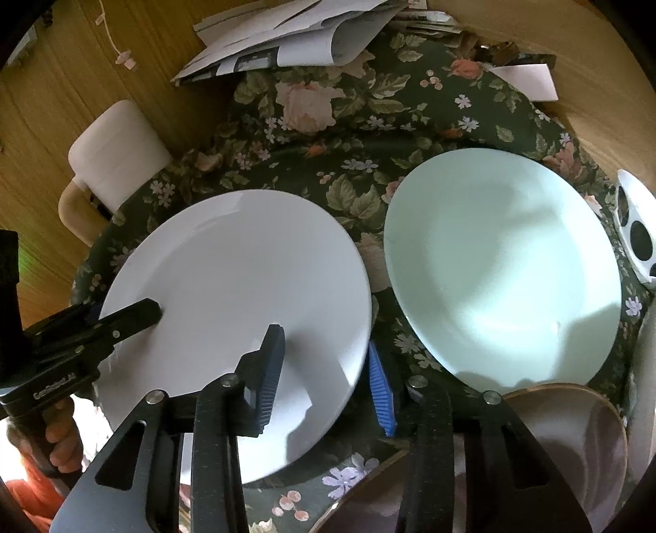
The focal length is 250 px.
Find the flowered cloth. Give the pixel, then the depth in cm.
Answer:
[369, 123], 17.0 cm

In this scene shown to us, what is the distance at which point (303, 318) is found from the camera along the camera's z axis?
5.02 inches

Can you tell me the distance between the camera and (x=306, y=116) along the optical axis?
0.179 m

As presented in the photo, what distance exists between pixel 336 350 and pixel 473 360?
68 millimetres

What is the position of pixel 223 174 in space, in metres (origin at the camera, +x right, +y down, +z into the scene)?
(-0.099, -0.099, 0.230)

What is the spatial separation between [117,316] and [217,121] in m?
0.235

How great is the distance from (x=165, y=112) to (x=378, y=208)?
243 mm

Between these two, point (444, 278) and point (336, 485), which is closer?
point (336, 485)

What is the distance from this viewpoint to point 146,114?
0.582 feet

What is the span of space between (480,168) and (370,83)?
104mm

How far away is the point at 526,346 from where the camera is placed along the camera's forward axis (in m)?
0.100

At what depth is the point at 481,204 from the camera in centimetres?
15.1

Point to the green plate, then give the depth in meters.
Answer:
(504, 267), 0.126 meters

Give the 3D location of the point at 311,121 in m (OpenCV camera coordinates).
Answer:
(-0.008, -0.123, 0.183)

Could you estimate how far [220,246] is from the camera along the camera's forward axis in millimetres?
169

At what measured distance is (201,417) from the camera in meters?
0.055

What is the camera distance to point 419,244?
143 millimetres

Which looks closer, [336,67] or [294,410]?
[294,410]

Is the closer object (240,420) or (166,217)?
(240,420)

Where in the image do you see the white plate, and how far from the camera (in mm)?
(246,287), 150 mm
